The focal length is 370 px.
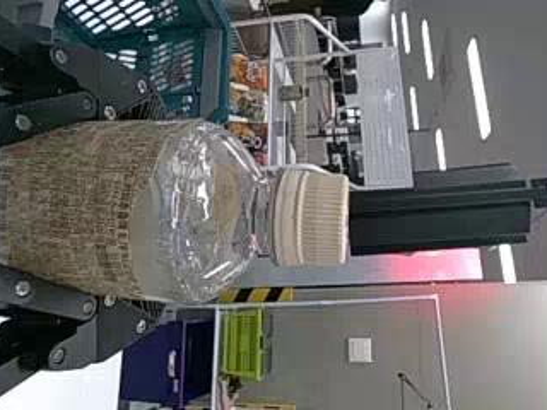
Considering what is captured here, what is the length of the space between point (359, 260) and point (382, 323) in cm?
37.3

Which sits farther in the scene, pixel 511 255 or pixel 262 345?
pixel 511 255

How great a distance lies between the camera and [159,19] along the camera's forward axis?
1.943ft

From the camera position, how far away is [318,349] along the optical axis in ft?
6.838

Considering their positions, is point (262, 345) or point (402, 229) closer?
point (402, 229)

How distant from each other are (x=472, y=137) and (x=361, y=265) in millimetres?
3329

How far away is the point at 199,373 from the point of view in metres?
1.965

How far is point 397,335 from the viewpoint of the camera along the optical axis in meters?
1.988

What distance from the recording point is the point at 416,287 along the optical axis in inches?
80.73

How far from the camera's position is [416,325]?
6.481 ft

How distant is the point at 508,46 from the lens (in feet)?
11.107

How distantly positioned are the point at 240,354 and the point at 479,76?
4.153 metres

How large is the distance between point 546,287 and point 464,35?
4.091 meters

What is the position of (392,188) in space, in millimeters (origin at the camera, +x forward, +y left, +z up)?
(1478, -486, 67)

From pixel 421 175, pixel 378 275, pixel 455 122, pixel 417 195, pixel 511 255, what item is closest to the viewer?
pixel 417 195

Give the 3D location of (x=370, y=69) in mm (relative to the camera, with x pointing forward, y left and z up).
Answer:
(1668, -446, 626)

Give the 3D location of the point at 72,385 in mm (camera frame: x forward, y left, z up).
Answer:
(569, 292, -264)

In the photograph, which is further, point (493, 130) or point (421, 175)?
point (493, 130)

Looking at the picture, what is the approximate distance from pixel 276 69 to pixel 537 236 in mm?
2671

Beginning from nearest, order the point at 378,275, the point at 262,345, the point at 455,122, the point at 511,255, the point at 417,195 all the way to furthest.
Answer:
1. the point at 417,195
2. the point at 262,345
3. the point at 378,275
4. the point at 511,255
5. the point at 455,122

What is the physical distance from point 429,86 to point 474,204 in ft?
19.454

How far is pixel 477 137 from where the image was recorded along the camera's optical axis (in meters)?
4.307

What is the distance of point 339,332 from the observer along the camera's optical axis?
2078 mm
